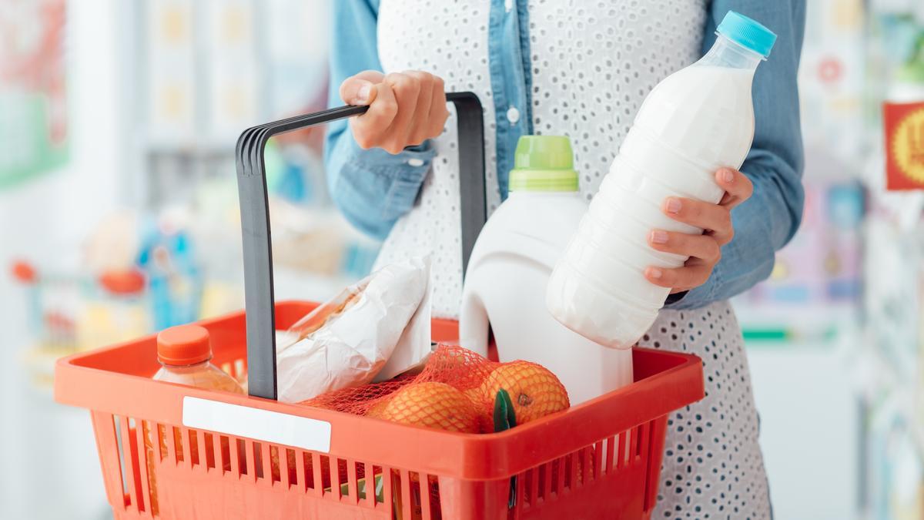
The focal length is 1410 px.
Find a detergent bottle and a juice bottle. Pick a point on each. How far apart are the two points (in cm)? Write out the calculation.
Detergent bottle: at (527, 275), depth ≈ 107.3 cm
Juice bottle: at (183, 371), depth ≈ 103.0 cm
Difference across the image ≈ 26.3 cm
Depth difference = 107.3 - 103.0 = 4.3 cm
Total distance = sqrt(difference across the image^2 + depth difference^2) = sqrt(26.3^2 + 4.3^2) = 26.6 cm
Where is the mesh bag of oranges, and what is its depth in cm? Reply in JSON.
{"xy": [453, 394], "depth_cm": 95.9}
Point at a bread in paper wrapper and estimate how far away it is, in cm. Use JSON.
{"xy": [356, 332], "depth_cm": 104.0}
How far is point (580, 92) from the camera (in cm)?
129.0
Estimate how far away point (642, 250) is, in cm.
97.9
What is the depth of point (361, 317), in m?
1.046
